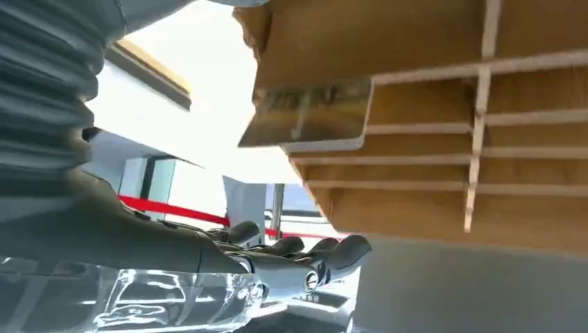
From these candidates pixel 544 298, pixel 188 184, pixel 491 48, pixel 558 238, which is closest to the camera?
pixel 491 48

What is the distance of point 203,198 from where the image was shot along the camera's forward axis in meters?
3.888

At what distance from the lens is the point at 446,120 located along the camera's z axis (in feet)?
0.469

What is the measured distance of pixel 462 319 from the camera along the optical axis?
0.988 feet

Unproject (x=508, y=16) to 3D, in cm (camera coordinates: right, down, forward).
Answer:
(8.3, -5.9, 11.5)

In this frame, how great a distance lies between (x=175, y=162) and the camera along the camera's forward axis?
11.842 feet

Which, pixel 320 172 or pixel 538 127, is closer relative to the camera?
pixel 538 127

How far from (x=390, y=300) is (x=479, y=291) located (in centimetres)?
9.0

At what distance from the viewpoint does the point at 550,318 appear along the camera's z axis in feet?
0.898

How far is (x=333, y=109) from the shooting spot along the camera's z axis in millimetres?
129

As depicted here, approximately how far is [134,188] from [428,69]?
174.88 inches

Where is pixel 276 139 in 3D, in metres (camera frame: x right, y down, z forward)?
(-0.008, -0.012, 0.128)

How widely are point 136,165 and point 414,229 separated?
442.2 centimetres

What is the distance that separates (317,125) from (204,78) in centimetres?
22.5

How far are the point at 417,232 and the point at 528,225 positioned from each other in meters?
0.067

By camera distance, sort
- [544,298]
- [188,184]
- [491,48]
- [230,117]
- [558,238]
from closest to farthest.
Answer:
[491,48] → [558,238] → [544,298] → [230,117] → [188,184]

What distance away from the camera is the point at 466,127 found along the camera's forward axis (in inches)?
5.52

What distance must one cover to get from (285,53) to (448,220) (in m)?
0.160

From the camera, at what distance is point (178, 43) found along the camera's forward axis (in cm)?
26.1

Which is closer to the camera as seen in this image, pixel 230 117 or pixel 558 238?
pixel 558 238

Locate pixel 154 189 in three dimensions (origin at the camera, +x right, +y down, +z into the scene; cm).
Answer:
(-173.4, 25.3, 372.8)

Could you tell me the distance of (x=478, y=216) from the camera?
20.5 cm

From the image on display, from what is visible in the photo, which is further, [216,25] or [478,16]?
[216,25]
